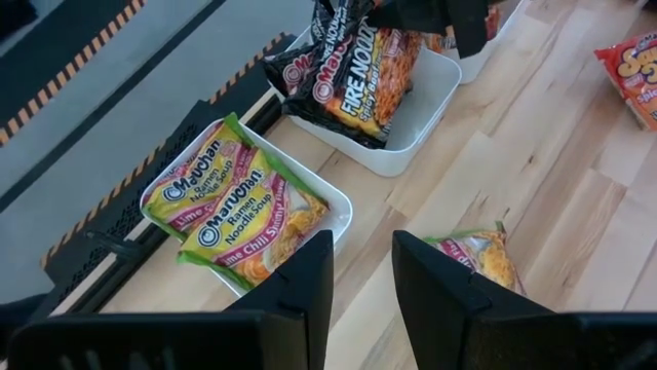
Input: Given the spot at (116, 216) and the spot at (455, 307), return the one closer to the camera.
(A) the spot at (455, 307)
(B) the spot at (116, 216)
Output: (A) the spot at (455, 307)
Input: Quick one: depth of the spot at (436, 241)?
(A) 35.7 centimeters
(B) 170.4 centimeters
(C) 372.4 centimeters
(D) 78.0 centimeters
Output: (A) 35.7 centimeters
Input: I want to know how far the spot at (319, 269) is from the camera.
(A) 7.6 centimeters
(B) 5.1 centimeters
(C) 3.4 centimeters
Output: (A) 7.6 centimeters
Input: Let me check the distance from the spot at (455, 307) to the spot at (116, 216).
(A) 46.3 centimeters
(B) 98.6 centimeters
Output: (A) 46.3 centimeters
